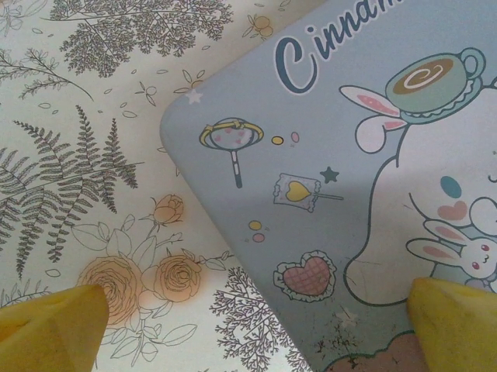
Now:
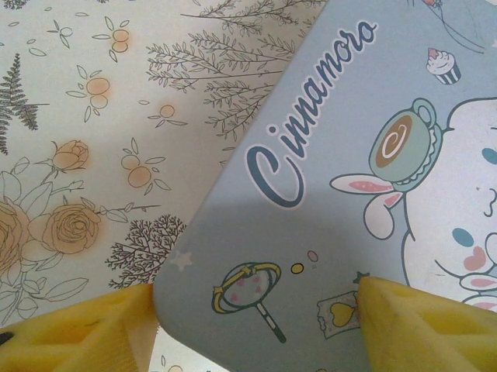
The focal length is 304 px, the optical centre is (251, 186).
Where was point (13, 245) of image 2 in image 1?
[131, 295]
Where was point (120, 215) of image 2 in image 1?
[218, 264]
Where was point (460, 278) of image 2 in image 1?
moved
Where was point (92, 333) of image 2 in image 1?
on the gripper
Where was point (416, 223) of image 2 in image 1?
moved
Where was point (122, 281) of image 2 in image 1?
[226, 326]
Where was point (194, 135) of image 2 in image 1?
hidden
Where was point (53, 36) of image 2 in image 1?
[141, 97]
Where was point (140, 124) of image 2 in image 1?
hidden
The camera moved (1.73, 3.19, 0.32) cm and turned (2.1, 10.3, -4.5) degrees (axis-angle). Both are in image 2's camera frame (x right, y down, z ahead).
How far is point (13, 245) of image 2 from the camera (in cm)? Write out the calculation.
In image 1: (131, 295)
Lens distortion: small
Without the rotation = (131, 295) rotated by (-2.1, -10.3, 4.5) degrees = (50, 306)
Parallax in y = 306 - 245 = 61 px
Pixels from centre = 306 - 186 = 120 px
Depth = (focal length * move down - pixels from centre * move ahead) / parallax = (304 * 3.19 - 120 * 0.32) / 61 = (969.76 - 38.4) / 61 = 931.36 / 61 = 15.3 cm
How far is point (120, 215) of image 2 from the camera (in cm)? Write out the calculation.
In image 1: (218, 264)
Lens distortion: small
Without the rotation = (218, 264) rotated by (-2.1, -10.3, 4.5) degrees = (153, 274)
Parallax in y = 274 - 215 = 59 px
Pixels from centre = 274 - 186 = 88 px
Depth = (focal length * move down - pixels from centre * move ahead) / parallax = (304 * 3.19 - 88 * 0.32) / 59 = (969.76 - 28.16) / 59 = 941.6 / 59 = 16.0 cm
